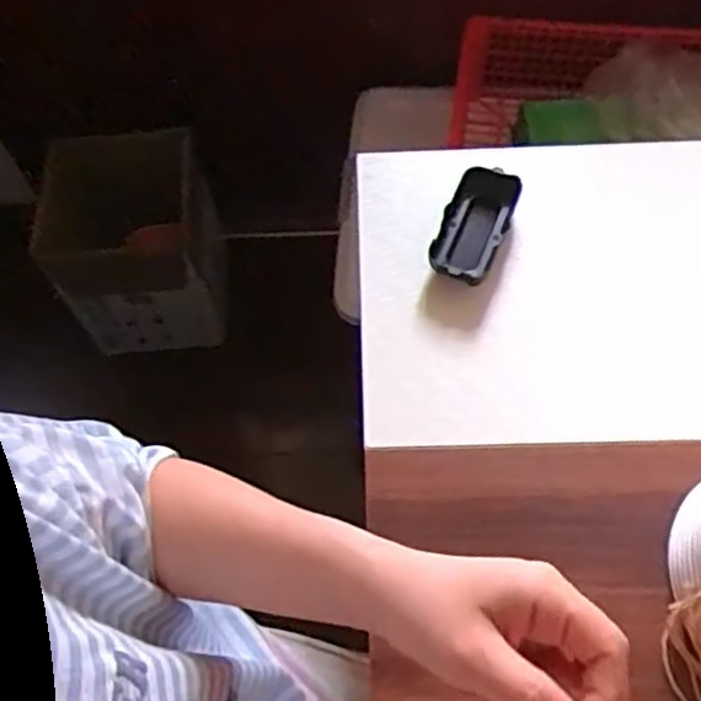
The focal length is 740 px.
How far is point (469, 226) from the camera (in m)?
0.603
